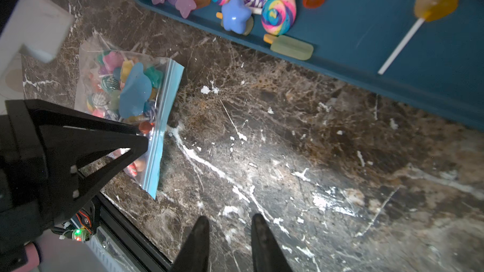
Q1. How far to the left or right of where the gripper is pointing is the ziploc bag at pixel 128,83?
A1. 107 mm to the left

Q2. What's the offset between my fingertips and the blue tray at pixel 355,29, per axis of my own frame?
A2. 77 mm to the right / 86 mm up / 61 mm forward

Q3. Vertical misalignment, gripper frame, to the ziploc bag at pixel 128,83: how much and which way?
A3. 39 mm up

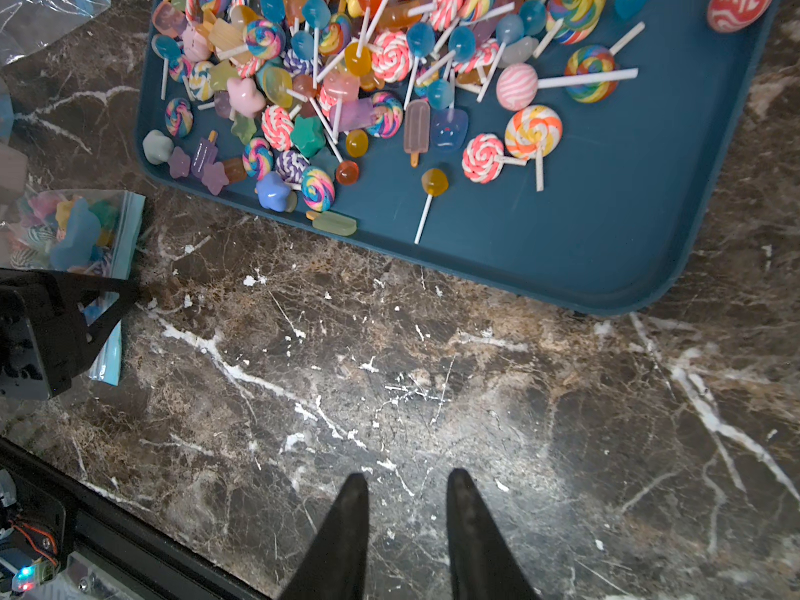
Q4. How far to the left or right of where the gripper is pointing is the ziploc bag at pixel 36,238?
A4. 337 mm to the left

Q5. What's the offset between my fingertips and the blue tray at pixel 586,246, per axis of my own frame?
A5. 95 mm to the right / 30 mm up / 110 mm forward

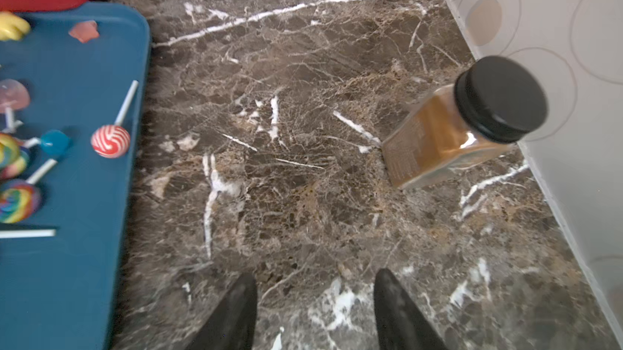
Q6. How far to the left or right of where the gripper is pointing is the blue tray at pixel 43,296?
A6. 157 mm to the left

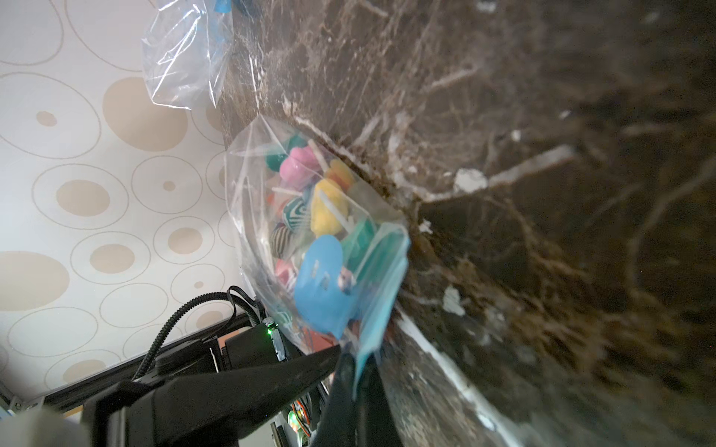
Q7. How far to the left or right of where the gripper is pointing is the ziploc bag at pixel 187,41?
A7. 141 mm to the left

